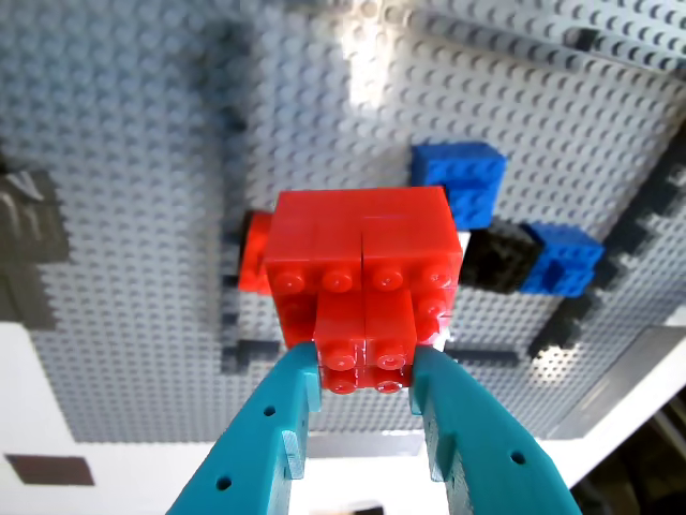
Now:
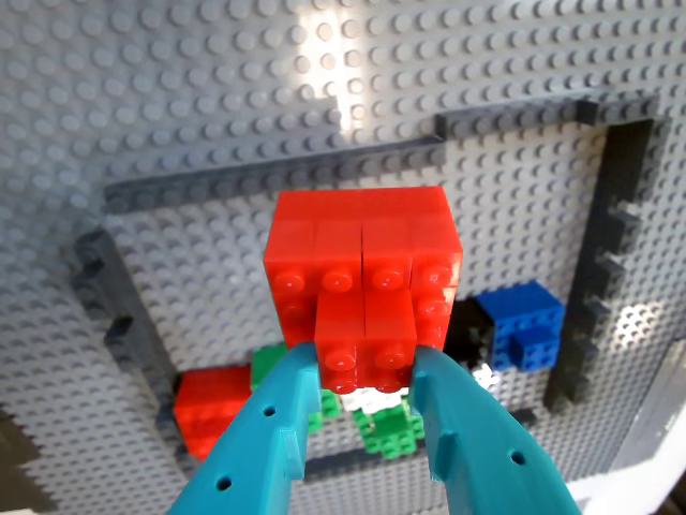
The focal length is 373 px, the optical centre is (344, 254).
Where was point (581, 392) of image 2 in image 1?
[571, 338]
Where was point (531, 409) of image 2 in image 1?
[516, 352]
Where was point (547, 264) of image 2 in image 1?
[592, 214]
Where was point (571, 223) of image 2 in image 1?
[627, 181]
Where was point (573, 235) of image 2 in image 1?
[624, 193]
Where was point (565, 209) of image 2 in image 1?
[628, 166]
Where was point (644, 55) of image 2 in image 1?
out of view
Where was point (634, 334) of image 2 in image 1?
[623, 307]
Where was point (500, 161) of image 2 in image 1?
[603, 97]
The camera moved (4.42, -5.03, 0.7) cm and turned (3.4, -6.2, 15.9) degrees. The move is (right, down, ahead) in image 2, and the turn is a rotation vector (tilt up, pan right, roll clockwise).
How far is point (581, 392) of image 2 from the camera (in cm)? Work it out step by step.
In image 1: (571, 338)
Lens distortion: small
Corrected for the turn = (571, 338) rotated by (-3.4, 6.2, -15.9) degrees = (652, 291)
Disparity in y = 291 − 392 = -101 px
Pixels from centre = 291 − 254 = 37 px
Depth = (focal length × move down − pixels from centre × move ahead) / disparity = (373 × (-5.03) − 37 × 0.7) / (-101) = (-1876.19 − 25.9) / (-101) = -1902.09 / (-101) = 18.8 cm
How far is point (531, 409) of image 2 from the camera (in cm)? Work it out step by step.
In image 1: (516, 352)
Lens distortion: small
Corrected for the turn = (516, 352) rotated by (-3.4, 6.2, -15.9) degrees = (596, 322)
Disparity in y = 322 − 409 = -87 px
Pixels from centre = 322 − 254 = 68 px
Depth = (focal length × move down − pixels from centre × move ahead) / disparity = (373 × (-5.03) − 68 × 0.7) / (-87) = (-1876.19 − 47.6) / (-87) = -1923.79 / (-87) = 22.1 cm
